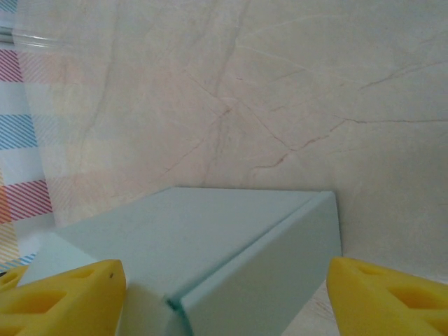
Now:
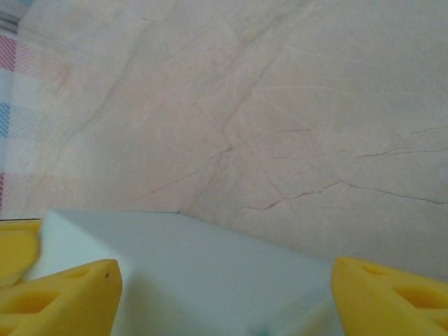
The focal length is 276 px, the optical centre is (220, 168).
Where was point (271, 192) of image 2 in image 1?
[277, 147]
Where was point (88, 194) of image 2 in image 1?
[115, 184]
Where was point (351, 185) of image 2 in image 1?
[358, 122]
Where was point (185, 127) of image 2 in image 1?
[180, 98]
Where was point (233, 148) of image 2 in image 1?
[230, 108]
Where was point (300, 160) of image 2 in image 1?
[300, 106]
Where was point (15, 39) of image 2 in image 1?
[14, 50]
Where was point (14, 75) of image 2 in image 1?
[24, 86]
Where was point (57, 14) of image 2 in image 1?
[40, 12]
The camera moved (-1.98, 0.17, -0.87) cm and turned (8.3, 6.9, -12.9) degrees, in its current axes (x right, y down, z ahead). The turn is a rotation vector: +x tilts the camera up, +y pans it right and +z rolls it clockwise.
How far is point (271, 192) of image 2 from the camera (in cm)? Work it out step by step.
In image 1: (277, 147)
Lens distortion: small
Without the rotation = (277, 147) rotated by (-8.3, -6.9, 12.9) degrees = (242, 196)
Parallax in x = 242 − 271 = -29 px
Pixels from centre = 242 − 220 = 22 px
Depth = (focal length × move right − pixels from centre × move ahead) ÷ parallax = (276 × (-1.98) − 22 × (-0.87)) ÷ (-29) = (-546.48 − (-19.14)) ÷ (-29) = -527.34 ÷ (-29) = 18.2 cm
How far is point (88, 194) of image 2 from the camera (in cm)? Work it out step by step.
In image 1: (115, 184)
Lens distortion: small
Without the rotation = (115, 184) rotated by (-8.3, -6.9, 12.9) degrees = (68, 197)
Parallax in x = 68 − 88 = -20 px
Pixels from centre = 68 − 220 = -152 px
Depth = (focal length × move right − pixels from centre × move ahead) ÷ parallax = (276 × (-1.98) − (-152) × (-0.87)) ÷ (-20) = (-546.48 − 132.24) ÷ (-20) = -678.72 ÷ (-20) = 33.9 cm
